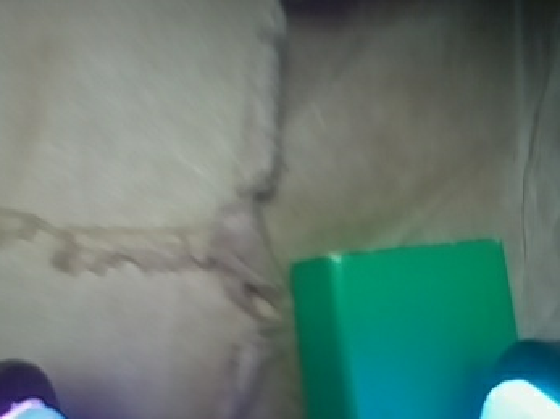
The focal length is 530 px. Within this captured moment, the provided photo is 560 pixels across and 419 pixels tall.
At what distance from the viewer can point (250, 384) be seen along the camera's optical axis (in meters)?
0.080

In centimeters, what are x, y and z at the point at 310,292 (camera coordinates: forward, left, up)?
(7.5, -0.4, -1.2)

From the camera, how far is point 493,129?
3.53 inches

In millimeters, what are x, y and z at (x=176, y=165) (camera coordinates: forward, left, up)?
(84, 16, 7)

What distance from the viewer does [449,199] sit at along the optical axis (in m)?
0.087

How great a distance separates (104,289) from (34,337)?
0.041ft

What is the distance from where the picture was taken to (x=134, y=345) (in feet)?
0.258

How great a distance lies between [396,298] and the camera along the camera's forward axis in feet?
0.231

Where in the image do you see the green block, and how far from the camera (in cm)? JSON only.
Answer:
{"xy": [405, 397], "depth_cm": 6.8}

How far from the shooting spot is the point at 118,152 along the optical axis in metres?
0.083

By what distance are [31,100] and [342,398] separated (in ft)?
0.213

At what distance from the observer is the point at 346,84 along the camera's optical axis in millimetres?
87

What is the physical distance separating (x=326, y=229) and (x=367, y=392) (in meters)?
0.026

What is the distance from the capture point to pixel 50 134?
8.2cm
